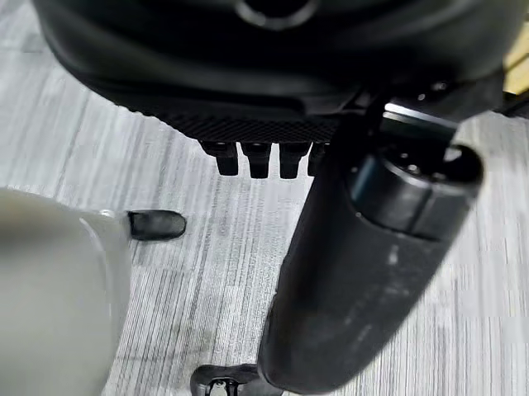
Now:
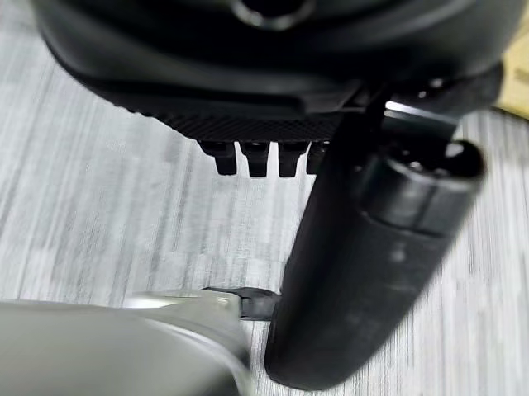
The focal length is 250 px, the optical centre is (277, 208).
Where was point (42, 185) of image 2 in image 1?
[216, 227]
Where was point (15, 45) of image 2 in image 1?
hidden
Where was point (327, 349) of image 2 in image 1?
on the gripper
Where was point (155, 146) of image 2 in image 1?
[303, 188]
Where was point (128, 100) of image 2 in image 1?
on the gripper
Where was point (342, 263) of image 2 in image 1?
on the gripper
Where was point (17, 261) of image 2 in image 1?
[201, 296]
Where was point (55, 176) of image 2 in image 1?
[226, 218]
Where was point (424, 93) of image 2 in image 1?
on the gripper
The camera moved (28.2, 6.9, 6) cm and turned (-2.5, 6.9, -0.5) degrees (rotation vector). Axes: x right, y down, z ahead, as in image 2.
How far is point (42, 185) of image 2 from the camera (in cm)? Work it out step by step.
Same point in image 1: (216, 227)
Lens distortion: small
With the camera's turn undone = (216, 227) rotated by (2.5, -6.9, 0.5) degrees = (183, 216)
Parallax in x = 183 - 42 = 141 px
Pixels from centre = 183 - 277 = -94 px
Depth = (focal length × move right - pixels from centre × move ahead) / parallax = (250 × 28.2 - (-94) × 6) / 141 = (7050 - (-564)) / 141 = 7614 / 141 = 54.0 cm
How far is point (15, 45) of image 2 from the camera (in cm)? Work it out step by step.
Same point in image 1: hidden, so can't triangulate
Estimated depth ≈ 56.4 cm
